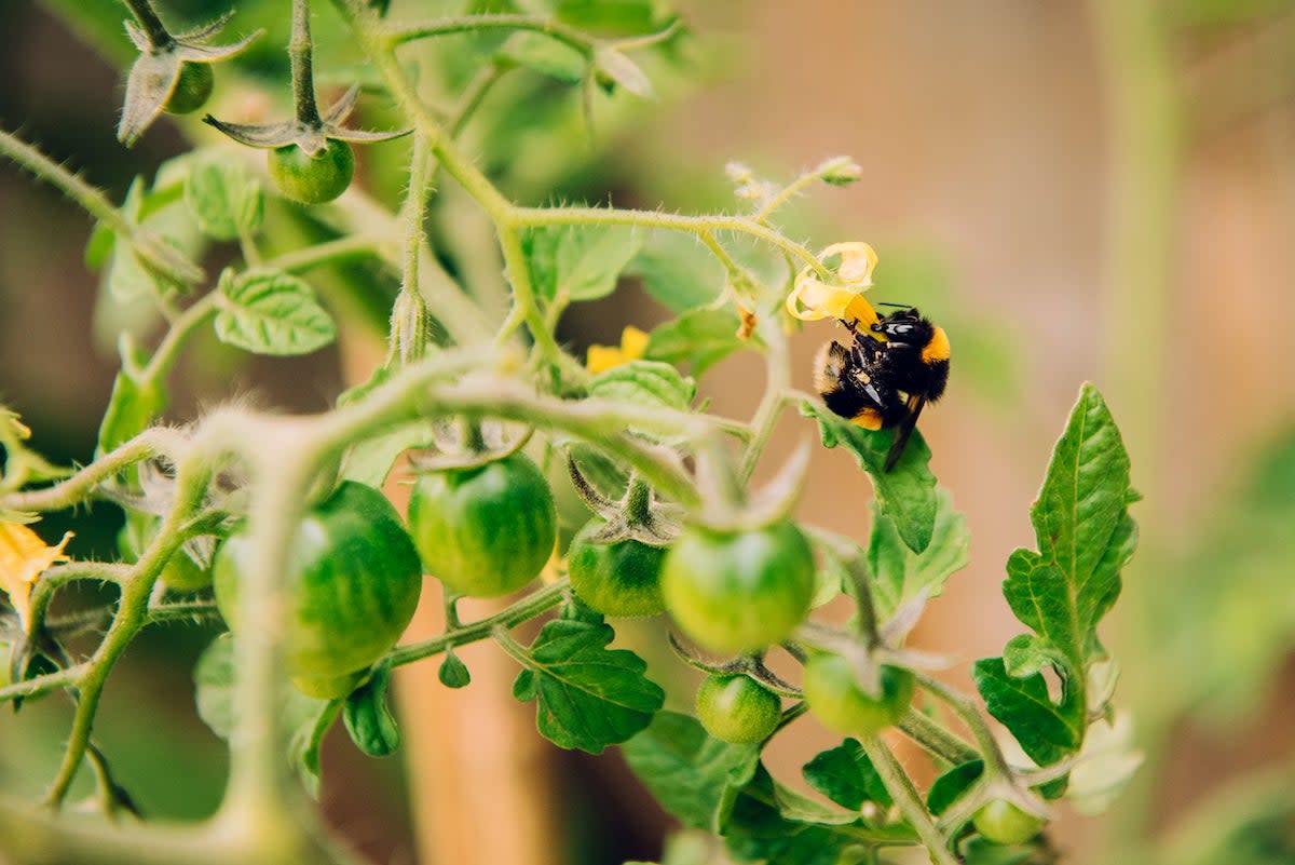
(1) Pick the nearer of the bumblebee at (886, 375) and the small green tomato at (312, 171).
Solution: The nearer one is the small green tomato.
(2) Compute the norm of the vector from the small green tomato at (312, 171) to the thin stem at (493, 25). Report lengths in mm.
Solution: Around 38 millimetres, point to point.
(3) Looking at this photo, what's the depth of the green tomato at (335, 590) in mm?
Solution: Looks like 177 millimetres.
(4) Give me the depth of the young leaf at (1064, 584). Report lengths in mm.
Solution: The young leaf at (1064, 584) sits about 215 millimetres away.
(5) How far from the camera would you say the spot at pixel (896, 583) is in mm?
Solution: It's 234 millimetres away.
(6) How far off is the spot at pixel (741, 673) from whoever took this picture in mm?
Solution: Estimated at 200 millimetres.
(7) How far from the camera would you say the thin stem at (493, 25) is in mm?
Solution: Somewhere near 229 millimetres.
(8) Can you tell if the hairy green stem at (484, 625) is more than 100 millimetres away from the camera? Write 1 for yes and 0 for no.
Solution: 1
